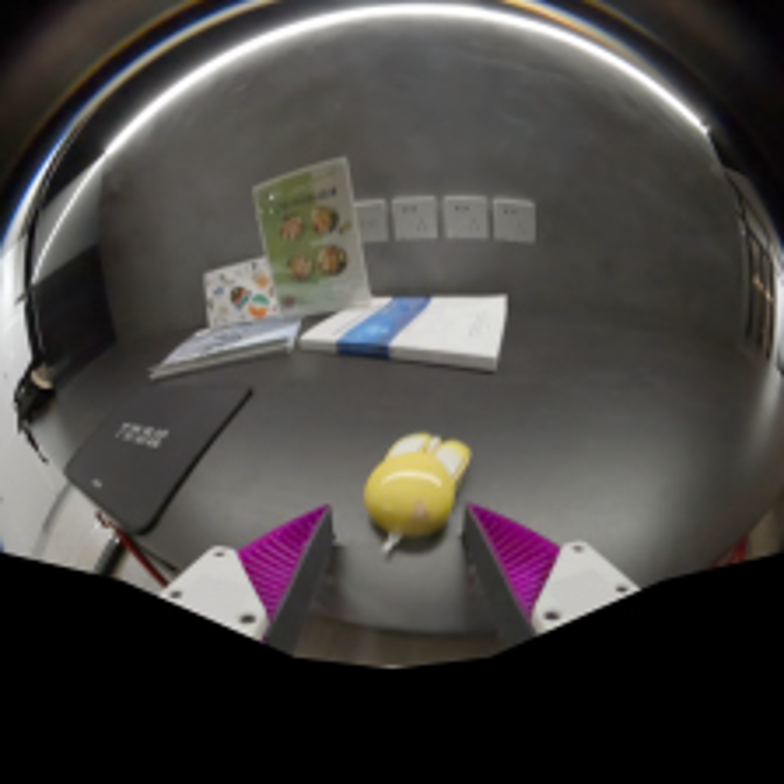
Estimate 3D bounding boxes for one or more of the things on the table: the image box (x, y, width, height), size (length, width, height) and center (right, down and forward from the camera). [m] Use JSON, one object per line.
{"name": "yellow computer mouse", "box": [364, 434, 108, 119], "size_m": [0.084, 0.054, 0.043], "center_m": [0.018, 0.064, 0.200]}

